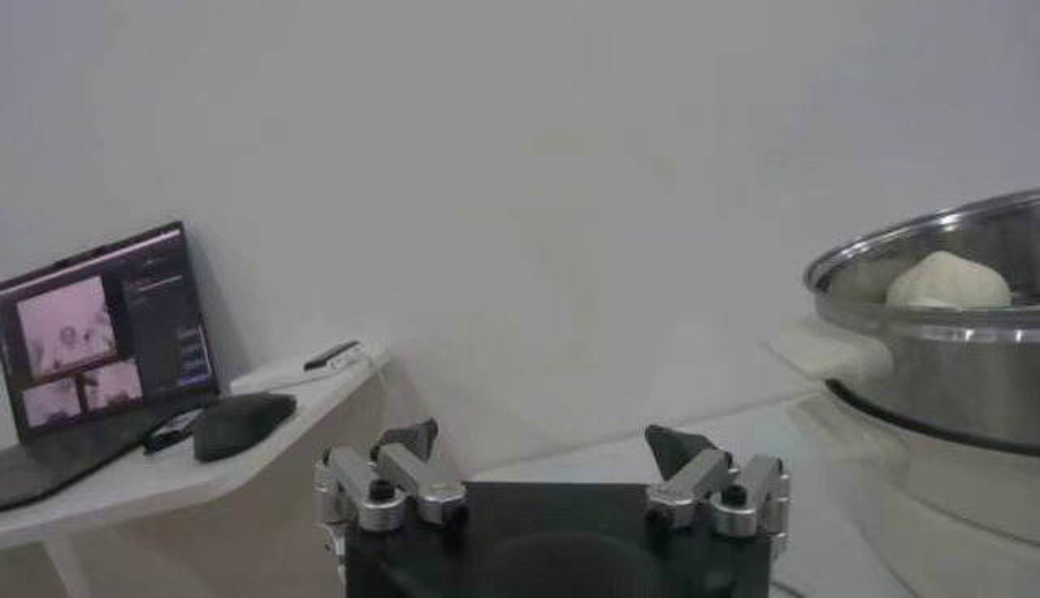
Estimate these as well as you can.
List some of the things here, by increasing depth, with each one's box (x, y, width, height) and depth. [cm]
1. silver steamer pot: [774, 190, 266, 265]; 26.7 cm
2. white steamed bun: [886, 250, 125, 59]; 39.6 cm
3. black laptop: [0, 223, 218, 287]; 76.5 cm

